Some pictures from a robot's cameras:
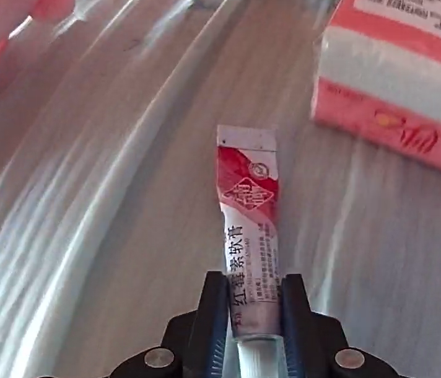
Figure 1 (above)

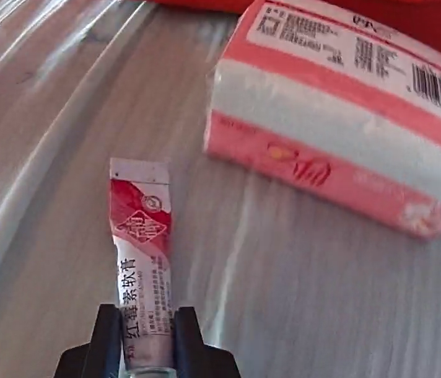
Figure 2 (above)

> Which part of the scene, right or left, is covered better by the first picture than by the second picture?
left
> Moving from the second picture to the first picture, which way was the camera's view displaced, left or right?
left
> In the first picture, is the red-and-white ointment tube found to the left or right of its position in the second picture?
right
